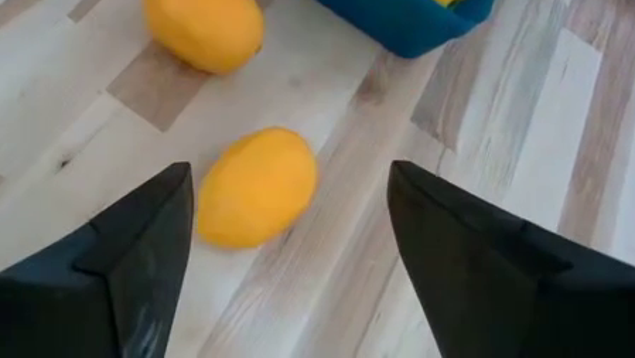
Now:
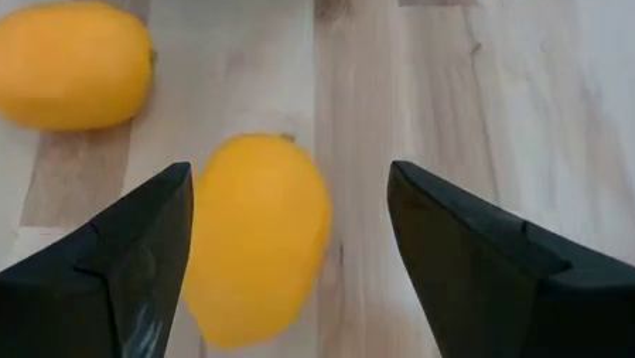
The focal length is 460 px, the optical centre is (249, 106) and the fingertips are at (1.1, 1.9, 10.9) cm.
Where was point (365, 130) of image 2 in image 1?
[344, 179]
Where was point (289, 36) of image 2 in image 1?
[335, 91]
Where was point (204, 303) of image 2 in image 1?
[210, 200]
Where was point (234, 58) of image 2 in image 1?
[294, 81]
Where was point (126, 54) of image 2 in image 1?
[247, 37]
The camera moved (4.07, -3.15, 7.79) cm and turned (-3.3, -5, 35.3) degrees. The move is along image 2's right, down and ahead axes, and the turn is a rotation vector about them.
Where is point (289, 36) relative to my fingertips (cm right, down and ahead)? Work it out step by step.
Same point in image 1: (335, 91)
Lens distortion: small
Without the rotation = (335, 91) rotated by (3.3, 5, -35.3) degrees = (342, 5)
Parallax in x = 342 - 289 = 53 px
Pixels from centre = 342 - 249 = 93 px
Depth = (focal length * move right - pixels from centre * move ahead) / parallax = (460 * 4.07 - 93 * 7.79) / 53 = (1872.2 - 724.47) / 53 = 1147.73 / 53 = 21.7 cm
Right of the camera = (x - centre x) * depth / focal length = (289 - 249) * 21.7 / 460 = 1.9 cm
Down from the camera = (y - centre y) * depth / focal length = (36 - 106) * 21.7 / 460 = -3.3 cm
From the fingertips = (right, down, depth) - fingertips = (1.9, -3.3, 21.7) - (1.1, 1.9, 10.9) = (0.8, -5.2, 10.8) cm
If I closed now, would that point be between the fingertips? no
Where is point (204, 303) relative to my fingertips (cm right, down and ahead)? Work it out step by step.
Same point in image 1: (210, 200)
Lens distortion: small
Without the rotation = (210, 200) rotated by (3.3, 5, -35.3) degrees = (301, 168)
Parallax in y = 168 - 303 = -135 px
Pixels from centre = 168 - 106 = 62 px
Depth = (focal length * move down - pixels from centre * move ahead) / parallax = (460 * (-3.15) - 62 * 7.79) / (-135) = (-1449 - 482.98) / (-135) = -1931.98 / (-135) = 14.3 cm
Right of the camera = (x - centre x) * depth / focal length = (204 - 249) * 14.3 / 460 = -1.4 cm
Down from the camera = (y - centre y) * depth / focal length = (303 - 106) * 14.3 / 460 = 6.1 cm
From the fingertips = (right, down, depth) - fingertips = (-1.4, 6.1, 14.3) - (1.1, 1.9, 10.9) = (-2.5, 4.2, 3.4) cm
If I closed now, would that point be between the fingertips? no
